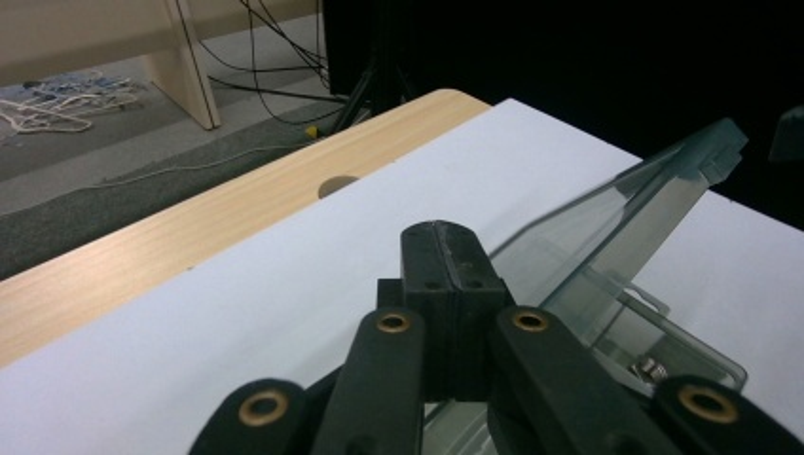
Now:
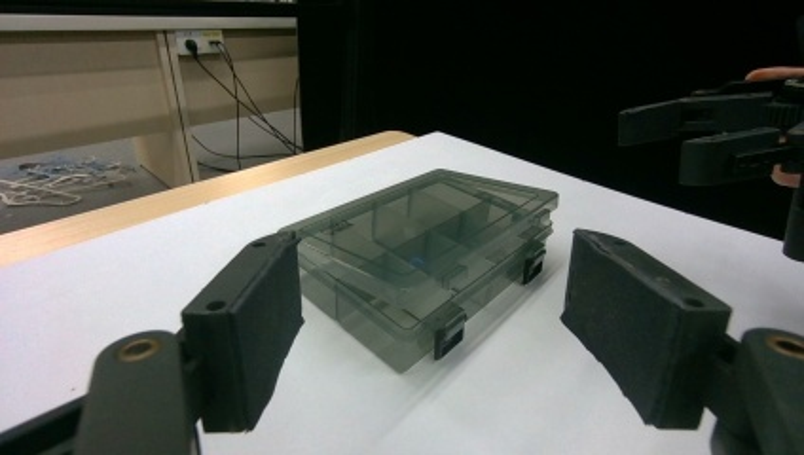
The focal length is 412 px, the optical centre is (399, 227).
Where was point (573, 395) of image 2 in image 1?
out of view
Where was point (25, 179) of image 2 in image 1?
[32, 100]
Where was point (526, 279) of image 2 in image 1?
out of view
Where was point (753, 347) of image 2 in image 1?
on the gripper
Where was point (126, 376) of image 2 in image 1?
on the gripper
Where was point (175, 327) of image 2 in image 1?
out of view
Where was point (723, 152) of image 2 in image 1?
out of view
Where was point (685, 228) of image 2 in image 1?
out of view
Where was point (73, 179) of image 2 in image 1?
[81, 100]
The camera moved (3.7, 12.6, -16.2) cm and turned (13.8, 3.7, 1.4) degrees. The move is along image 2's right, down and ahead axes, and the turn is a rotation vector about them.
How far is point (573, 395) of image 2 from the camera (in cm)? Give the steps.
Same point in image 1: out of view, so can't triangulate
Estimated depth: about 25.5 cm
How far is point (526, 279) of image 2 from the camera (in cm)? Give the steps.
Same point in image 1: out of view, so can't triangulate
Estimated depth: about 33.9 cm
